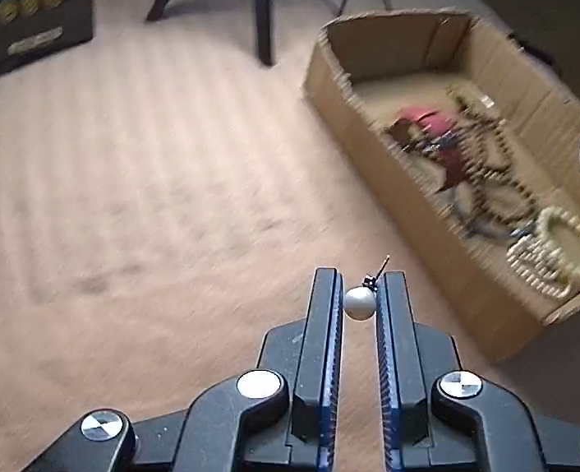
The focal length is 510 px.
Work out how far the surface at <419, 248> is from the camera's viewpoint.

309 mm or so.

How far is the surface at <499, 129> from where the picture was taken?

390 mm from the camera.

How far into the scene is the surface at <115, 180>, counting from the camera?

Looks like 316 mm.

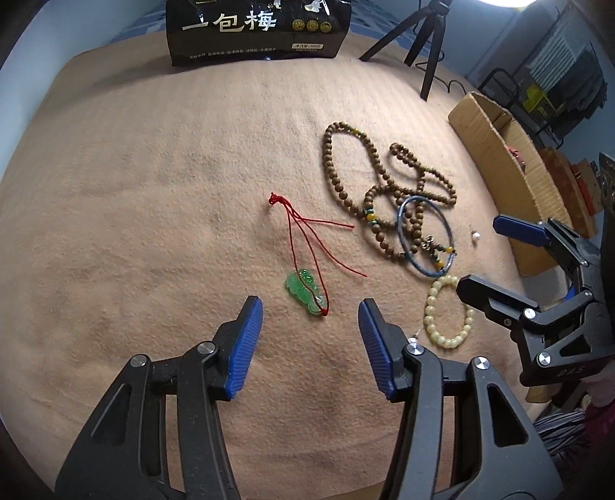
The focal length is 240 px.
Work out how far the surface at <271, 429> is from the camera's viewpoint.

111 mm or so.

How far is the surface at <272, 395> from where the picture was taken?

120 mm from the camera.

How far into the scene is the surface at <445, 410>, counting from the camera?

Looks like 134 mm.

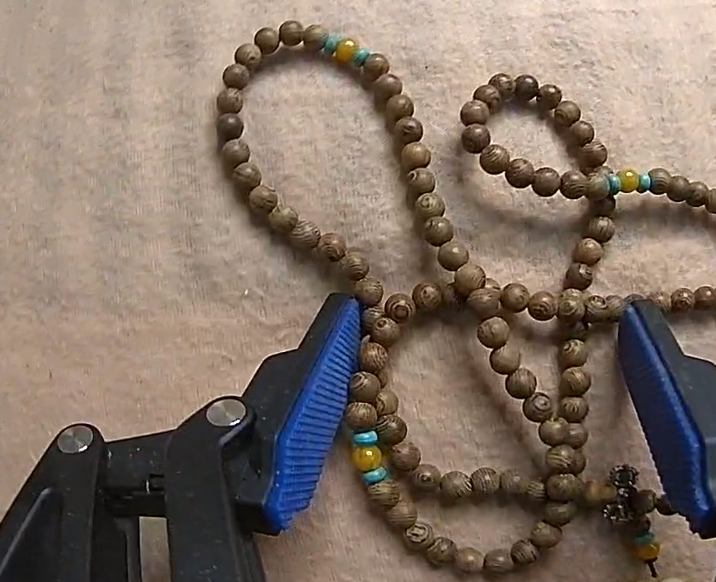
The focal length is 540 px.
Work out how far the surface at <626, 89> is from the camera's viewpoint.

125 mm or so.

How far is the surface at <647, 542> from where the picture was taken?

109 mm from the camera.

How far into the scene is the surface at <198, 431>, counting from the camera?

Looks like 82 mm.

